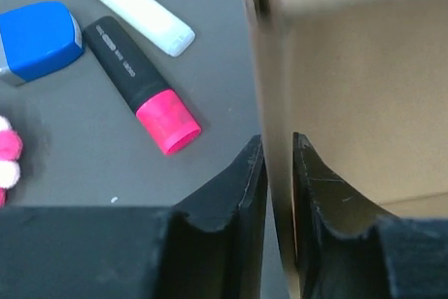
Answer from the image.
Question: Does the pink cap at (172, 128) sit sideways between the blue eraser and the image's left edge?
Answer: no

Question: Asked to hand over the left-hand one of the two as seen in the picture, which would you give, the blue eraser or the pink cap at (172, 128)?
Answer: the blue eraser

